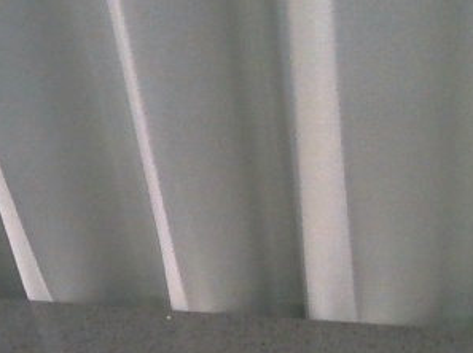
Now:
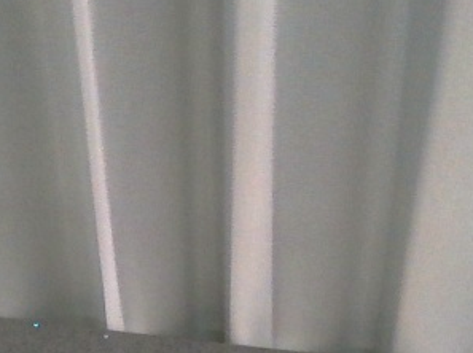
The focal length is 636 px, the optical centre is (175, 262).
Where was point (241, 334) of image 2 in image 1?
[320, 309]
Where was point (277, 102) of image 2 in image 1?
[338, 27]
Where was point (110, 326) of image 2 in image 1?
[174, 306]
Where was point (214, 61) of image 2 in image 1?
out of view
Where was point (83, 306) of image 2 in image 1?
[146, 285]
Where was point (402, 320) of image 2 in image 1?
out of view
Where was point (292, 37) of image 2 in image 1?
out of view
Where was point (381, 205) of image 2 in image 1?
out of view
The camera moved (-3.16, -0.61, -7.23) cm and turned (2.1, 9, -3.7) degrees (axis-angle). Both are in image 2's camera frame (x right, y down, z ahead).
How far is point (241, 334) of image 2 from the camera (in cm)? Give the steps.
Same point in image 1: (320, 309)
Lens distortion: small
With the camera's turn undone = (320, 309) rotated by (-2.1, -9, 3.7) degrees = (214, 337)
Disparity in x = 214 - 241 = -27 px
Pixels from centre = 214 - 175 = 39 px
Depth = (focal length · move right - pixels from centre · move ahead) / disparity = (636 · (-3.16) - 39 · (-7.23)) / (-27) = (-2009.76 - (-281.97)) / (-27) = -1727.79 / (-27) = 64.0 cm
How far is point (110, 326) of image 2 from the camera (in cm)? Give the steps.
Same point in image 1: (174, 306)
Lens distortion: small
With the camera's turn undone = (174, 306) rotated by (-2.1, -9, 3.7) degrees = (69, 327)
Disparity in x = 69 - 110 = -41 px
Pixels from centre = 69 - 175 = -106 px
Depth = (focal length · move right - pixels from centre · move ahead) / disparity = (636 · (-3.16) - (-106) · (-7.23)) / (-41) = (-2009.76 - 766.38) / (-41) = -2776.14 / (-41) = 67.7 cm
